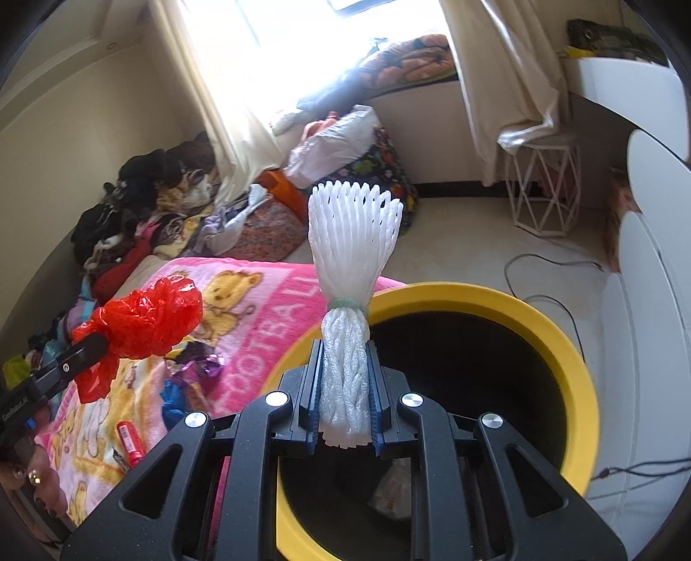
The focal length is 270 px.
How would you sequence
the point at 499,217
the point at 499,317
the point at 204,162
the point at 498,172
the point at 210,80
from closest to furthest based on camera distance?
the point at 499,317, the point at 498,172, the point at 499,217, the point at 210,80, the point at 204,162

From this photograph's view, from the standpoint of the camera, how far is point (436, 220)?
1.250 m

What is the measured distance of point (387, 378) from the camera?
0.305 feet

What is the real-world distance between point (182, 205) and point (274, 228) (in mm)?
738

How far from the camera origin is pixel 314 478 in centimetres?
19.4

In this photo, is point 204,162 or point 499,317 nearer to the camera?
point 499,317

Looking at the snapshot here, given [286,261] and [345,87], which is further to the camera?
[286,261]

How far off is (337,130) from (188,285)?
105.6 cm

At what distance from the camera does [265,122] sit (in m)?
1.461

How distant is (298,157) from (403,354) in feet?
3.548

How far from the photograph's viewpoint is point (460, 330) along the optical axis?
0.237 m

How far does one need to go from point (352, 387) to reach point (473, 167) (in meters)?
1.383

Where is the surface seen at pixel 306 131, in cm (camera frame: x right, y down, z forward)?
(-17.7, -71.7, 110.0)

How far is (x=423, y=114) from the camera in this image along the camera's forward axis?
1065mm

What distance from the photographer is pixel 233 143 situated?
4.887 feet

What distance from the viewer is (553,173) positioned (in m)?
0.724

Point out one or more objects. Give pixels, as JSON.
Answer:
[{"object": "white wire stool", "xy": [544, 199]}, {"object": "white foam fruit net", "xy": [352, 241]}, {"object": "red tube", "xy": [129, 439]}, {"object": "yellow bin", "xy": [574, 358]}]

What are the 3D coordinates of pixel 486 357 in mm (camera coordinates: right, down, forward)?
(141, 73, 229)
